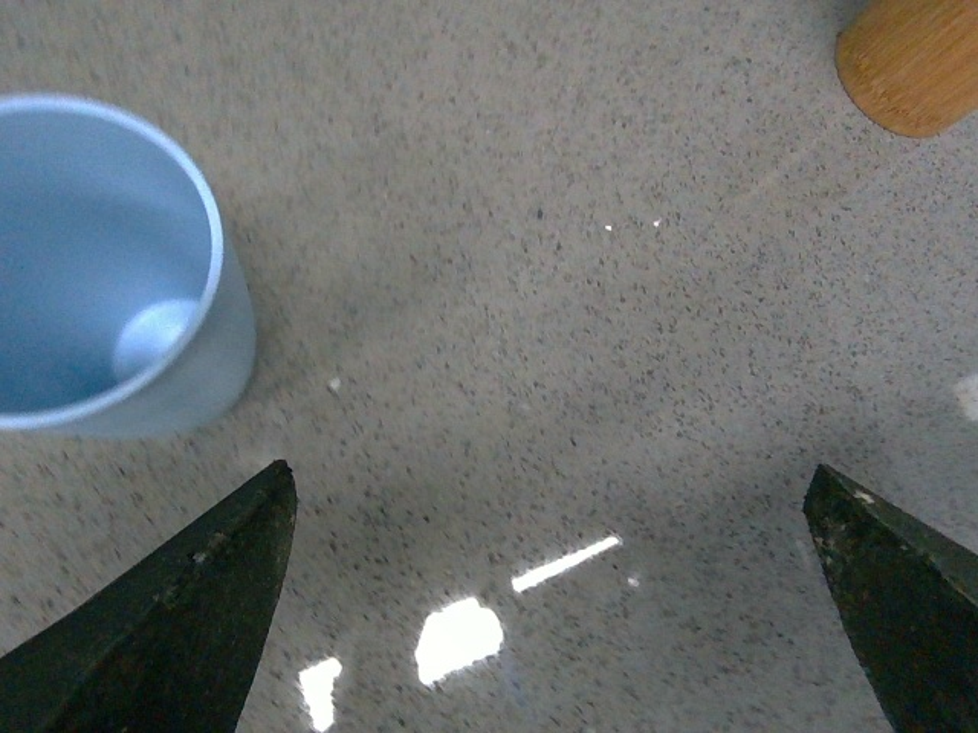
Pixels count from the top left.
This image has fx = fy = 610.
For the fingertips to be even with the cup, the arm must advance 5.1 in.
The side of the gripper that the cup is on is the left.
